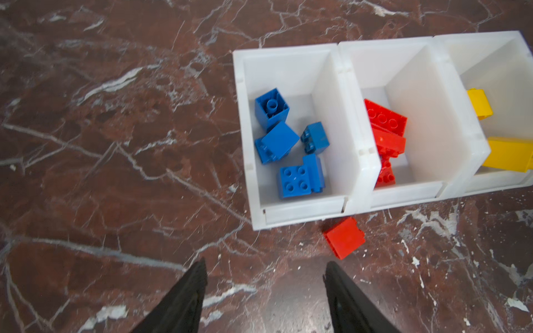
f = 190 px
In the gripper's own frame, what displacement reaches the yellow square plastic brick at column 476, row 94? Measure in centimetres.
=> right: 30.1 centimetres, up: 5.3 centimetres, forward: 21.4 centimetres
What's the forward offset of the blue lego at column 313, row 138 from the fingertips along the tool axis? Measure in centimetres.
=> 16.2 centimetres
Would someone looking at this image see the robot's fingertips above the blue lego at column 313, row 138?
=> no
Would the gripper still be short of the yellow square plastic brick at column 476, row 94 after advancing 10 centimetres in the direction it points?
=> yes
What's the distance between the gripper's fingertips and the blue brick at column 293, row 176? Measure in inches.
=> 5.2 inches
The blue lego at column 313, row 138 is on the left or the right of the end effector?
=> right
